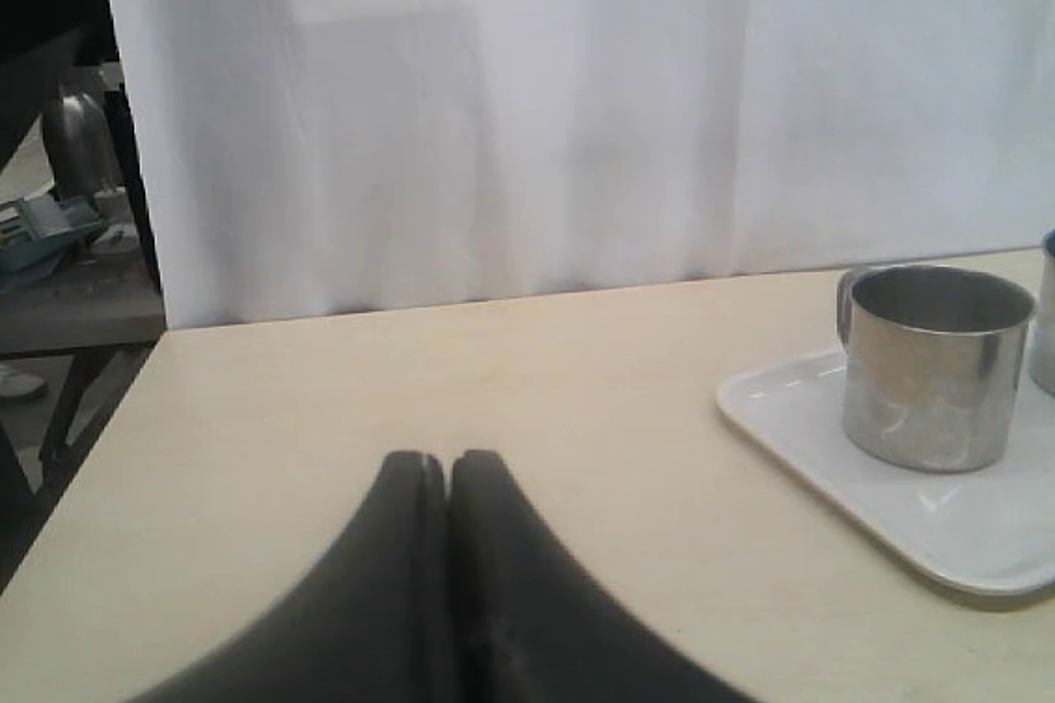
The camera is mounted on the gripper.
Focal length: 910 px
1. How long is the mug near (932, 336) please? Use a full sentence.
The maximum extent of the mug near (932, 336) is roughly 4.2 inches.
